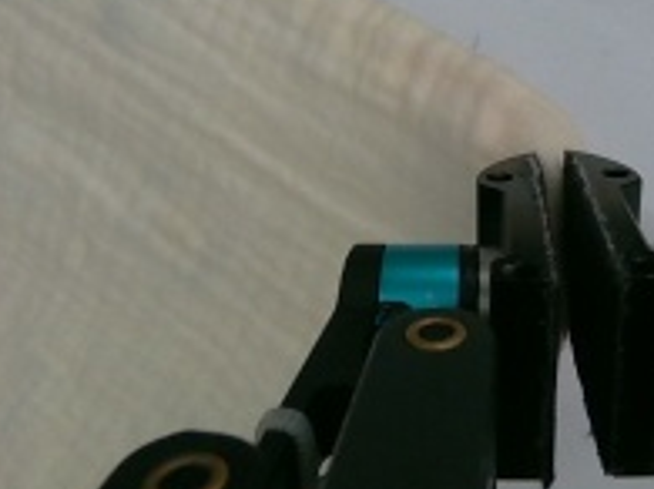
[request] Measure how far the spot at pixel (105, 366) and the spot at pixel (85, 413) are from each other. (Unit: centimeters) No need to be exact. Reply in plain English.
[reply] The spot at pixel (85, 413) lies at a distance from the spot at pixel (105, 366) of about 1 centimeter.
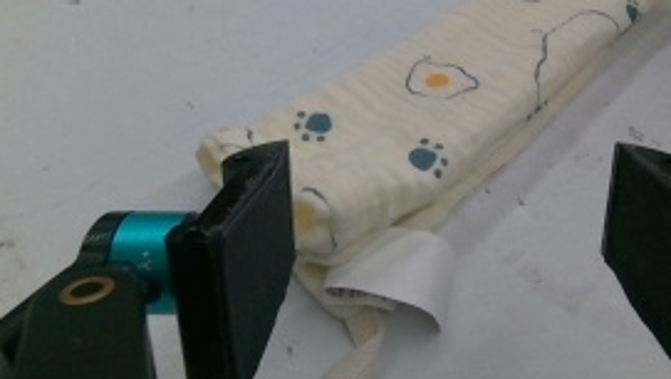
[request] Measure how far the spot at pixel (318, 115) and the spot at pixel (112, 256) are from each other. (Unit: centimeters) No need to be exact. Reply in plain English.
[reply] The spot at pixel (112, 256) lies at a distance from the spot at pixel (318, 115) of about 14 centimeters.
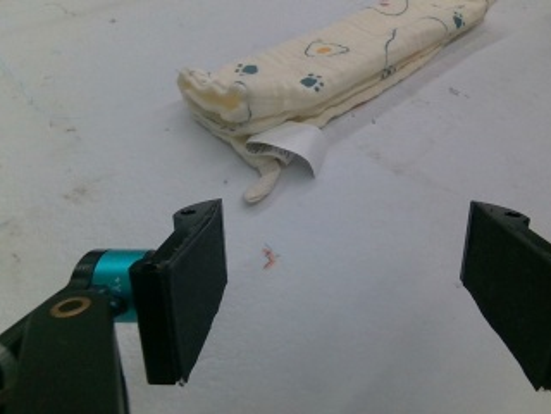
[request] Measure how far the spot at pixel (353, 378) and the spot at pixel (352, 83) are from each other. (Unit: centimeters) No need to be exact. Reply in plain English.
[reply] The spot at pixel (352, 83) lies at a distance from the spot at pixel (353, 378) of about 17 centimeters.
